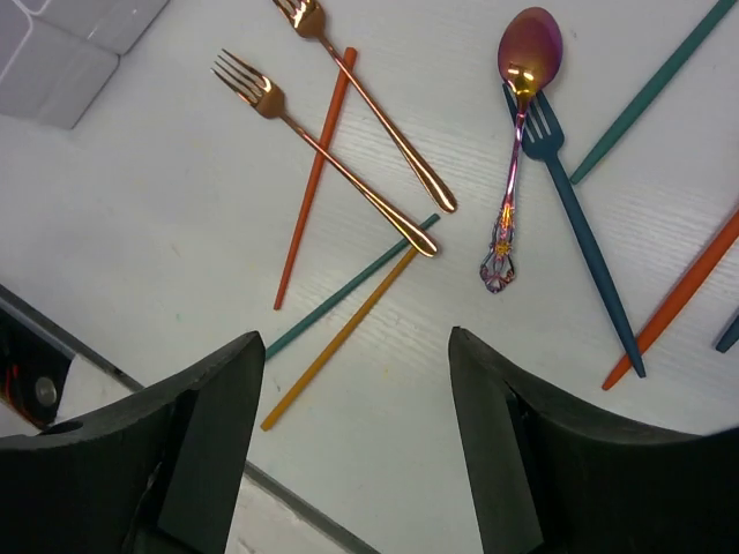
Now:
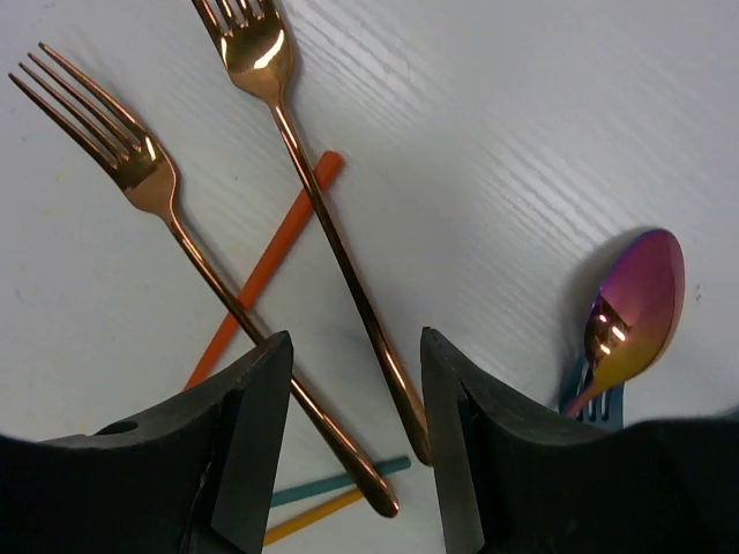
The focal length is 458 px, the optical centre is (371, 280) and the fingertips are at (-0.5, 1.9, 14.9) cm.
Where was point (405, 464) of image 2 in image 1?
[436, 218]
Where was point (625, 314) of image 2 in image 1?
[527, 64]
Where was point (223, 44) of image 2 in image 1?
[293, 19]
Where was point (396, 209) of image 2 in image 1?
[389, 63]
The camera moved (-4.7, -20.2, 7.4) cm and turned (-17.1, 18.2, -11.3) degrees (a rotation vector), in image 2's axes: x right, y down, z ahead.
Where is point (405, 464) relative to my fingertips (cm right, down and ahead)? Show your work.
Match in image 1: (436, 218)
Lens distortion: small
Corrected for the turn = (436, 218) rotated by (17.1, -18.2, 11.3) degrees = (315, 69)
Disparity in y = 69 - 464 = -395 px
Pixels from centre = 69 - 280 = -211 px
Depth = (focal length * move down - pixels from centre * move ahead) / disparity = (458 * (-20.2) - (-211) * 7.4) / (-395) = (-9251.6 - (-1561.4)) / (-395) = -7690.2 / (-395) = 19.5 cm
Right of the camera = (x - centre x) * depth / focal length = (405 - 371) * 19.5 / 458 = 1.4 cm
Down from the camera = (y - centre y) * depth / focal length = (464 - 280) * 19.5 / 458 = 7.8 cm
From the fingertips = (right, down, depth) - fingertips = (1.4, 7.8, 19.5) - (-0.5, 1.9, 14.9) = (1.9, 5.9, 4.6) cm
Between the fingers? no
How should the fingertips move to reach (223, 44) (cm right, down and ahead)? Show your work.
Match in image 1: (293, 19)
Lens distortion: small
Corrected for the turn = (293, 19) rotated by (17.1, -18.2, 11.3) degrees = (175, -290)
Disparity in y = -290 - 44 = -334 px
Pixels from centre = -290 - 280 = -570 px
Depth = (focal length * move down - pixels from centre * move ahead) / disparity = (458 * (-20.2) - (-570) * 7.4) / (-334) = (-9251.6 - (-4218)) / (-334) = -5033.6 / (-334) = 15.1 cm
Right of the camera = (x - centre x) * depth / focal length = (223 - 371) * 15.1 / 458 = -4.9 cm
Down from the camera = (y - centre y) * depth / focal length = (44 - 280) * 15.1 / 458 = -7.8 cm
From the fingertips = (right, down, depth) - fingertips = (-4.9, -7.8, 15.1) - (-0.5, 1.9, 14.9) = (-4.4, -9.7, 0.2) cm
Between the fingers? no
